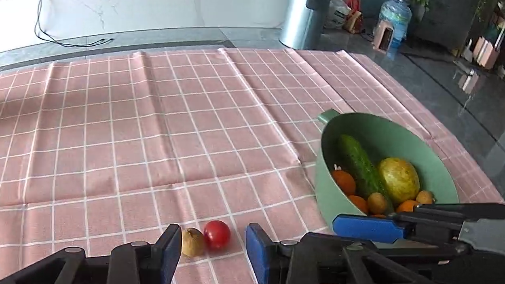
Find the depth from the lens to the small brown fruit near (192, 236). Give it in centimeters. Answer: 27.8 cm
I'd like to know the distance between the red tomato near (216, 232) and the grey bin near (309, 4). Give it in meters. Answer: 1.594 m
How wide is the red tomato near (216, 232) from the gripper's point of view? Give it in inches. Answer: 1.0 in
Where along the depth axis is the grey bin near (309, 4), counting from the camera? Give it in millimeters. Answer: 1468 mm
